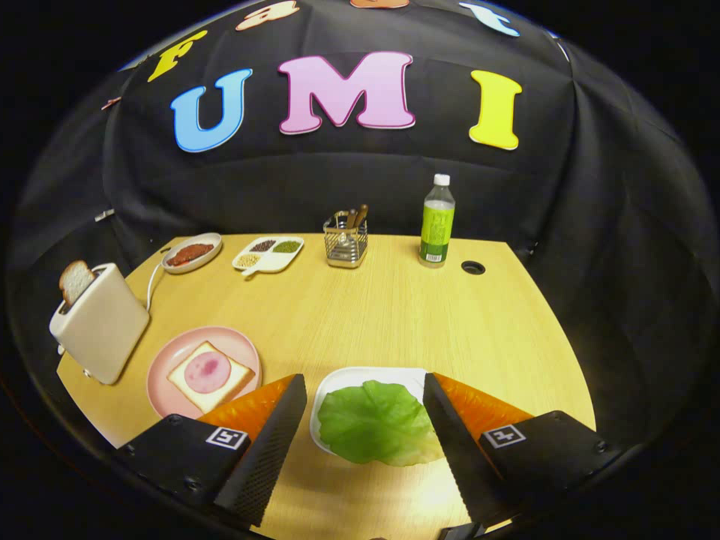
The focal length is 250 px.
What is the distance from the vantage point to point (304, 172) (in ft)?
2.095

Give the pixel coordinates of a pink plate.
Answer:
[162,381]

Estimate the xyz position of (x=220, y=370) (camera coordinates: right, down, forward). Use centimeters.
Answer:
(-19.5, 15.5, 27.4)

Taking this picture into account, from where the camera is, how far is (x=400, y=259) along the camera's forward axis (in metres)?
0.565

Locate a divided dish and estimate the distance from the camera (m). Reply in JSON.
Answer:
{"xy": [267, 253], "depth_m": 0.580}

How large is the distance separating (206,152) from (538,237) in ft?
4.002

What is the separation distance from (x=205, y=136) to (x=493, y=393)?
1.002 meters

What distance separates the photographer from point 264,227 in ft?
2.499

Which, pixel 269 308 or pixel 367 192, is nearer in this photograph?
pixel 269 308

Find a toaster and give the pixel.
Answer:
(102, 321)

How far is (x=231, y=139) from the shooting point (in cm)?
57.0

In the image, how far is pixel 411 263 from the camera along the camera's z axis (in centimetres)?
54.4

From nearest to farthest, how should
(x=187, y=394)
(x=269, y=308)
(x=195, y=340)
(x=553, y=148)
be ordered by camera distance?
(x=187, y=394) → (x=195, y=340) → (x=269, y=308) → (x=553, y=148)

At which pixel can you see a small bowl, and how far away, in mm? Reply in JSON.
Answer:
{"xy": [190, 253], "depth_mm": 607}

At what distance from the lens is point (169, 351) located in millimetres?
287

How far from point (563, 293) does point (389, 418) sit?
0.853 meters

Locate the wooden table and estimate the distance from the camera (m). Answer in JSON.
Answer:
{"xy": [393, 315], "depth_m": 0.400}

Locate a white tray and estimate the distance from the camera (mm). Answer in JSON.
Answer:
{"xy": [342, 381], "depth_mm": 285}

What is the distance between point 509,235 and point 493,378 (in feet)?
2.188

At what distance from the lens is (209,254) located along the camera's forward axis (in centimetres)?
59.4

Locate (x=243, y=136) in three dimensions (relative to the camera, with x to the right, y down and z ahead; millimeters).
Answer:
(-349, -456, 568)

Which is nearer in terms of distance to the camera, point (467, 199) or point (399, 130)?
point (399, 130)

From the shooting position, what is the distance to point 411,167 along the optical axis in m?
0.616
